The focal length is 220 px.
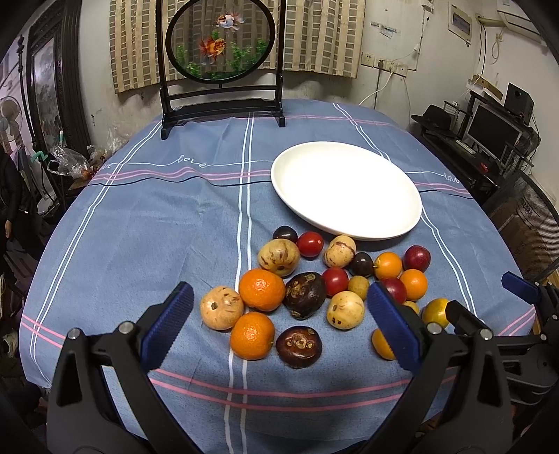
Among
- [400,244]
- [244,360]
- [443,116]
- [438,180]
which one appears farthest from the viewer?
[443,116]

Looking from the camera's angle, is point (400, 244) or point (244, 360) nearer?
point (244, 360)

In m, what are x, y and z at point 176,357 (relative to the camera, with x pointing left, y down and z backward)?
(0.099, 0.130, -0.159)

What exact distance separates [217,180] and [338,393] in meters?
0.357

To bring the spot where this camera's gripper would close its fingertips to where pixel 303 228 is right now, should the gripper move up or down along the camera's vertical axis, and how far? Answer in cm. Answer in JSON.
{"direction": "up", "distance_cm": 2.6}

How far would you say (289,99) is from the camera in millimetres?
729

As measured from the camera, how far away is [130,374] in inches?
1.59

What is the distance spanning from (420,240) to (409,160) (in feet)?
0.868

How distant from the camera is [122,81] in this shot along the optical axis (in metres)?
0.813

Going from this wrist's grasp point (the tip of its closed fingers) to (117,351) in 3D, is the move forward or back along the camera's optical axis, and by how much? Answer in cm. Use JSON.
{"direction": "back", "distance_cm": 8.2}

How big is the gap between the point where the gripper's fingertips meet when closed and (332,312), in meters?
0.093

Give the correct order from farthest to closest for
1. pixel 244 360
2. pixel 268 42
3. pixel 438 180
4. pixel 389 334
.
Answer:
1. pixel 268 42
2. pixel 438 180
3. pixel 244 360
4. pixel 389 334

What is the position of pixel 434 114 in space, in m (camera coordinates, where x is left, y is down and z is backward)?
(-0.957, -0.667, -0.948)

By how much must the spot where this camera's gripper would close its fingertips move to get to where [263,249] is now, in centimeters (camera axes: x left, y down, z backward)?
(1.6, -0.6, -9.3)

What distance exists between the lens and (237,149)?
0.438 m

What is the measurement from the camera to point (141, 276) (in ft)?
0.726

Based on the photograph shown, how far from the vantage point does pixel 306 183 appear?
0.359 meters

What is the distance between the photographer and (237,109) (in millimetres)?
564

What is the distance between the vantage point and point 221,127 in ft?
1.717

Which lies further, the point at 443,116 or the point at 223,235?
the point at 443,116

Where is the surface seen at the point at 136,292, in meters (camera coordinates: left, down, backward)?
(0.170, 0.084, -0.206)

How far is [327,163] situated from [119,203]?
0.400 m

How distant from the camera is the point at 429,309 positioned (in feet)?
0.599

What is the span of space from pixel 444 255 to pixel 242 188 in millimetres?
348

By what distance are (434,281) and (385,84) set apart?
52.50 inches

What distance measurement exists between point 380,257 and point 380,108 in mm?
1327

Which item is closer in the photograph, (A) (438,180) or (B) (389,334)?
(B) (389,334)
